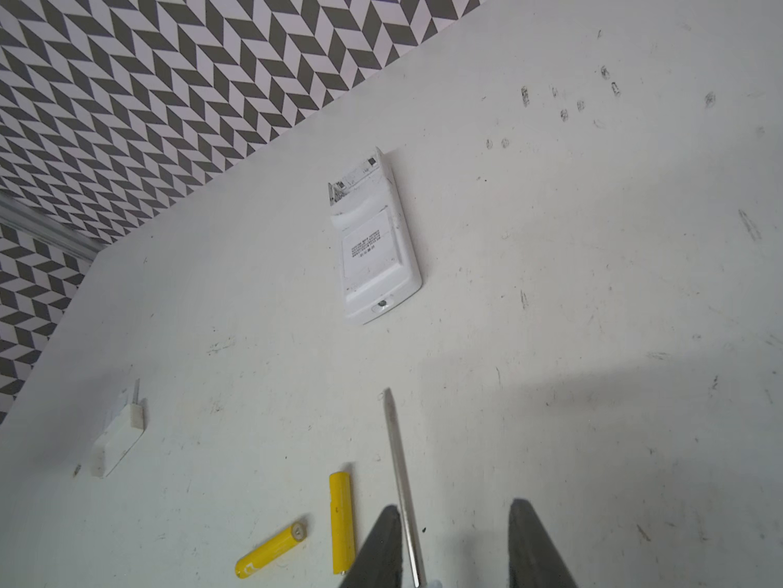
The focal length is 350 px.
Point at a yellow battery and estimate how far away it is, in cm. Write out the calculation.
Position in the image: (289, 537)
Endpoints: (236, 573), (304, 527)
Apparent size = sqrt((304 - 236)**2 + (573 - 527)**2) = 82 px
Real size ~ 4.4 cm
Depth = focal length * real size / apparent size = 350 * 4.4 / 82 = 18.8 cm
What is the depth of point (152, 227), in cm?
57.3
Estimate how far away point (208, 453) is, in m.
0.251
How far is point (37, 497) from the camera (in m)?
0.359
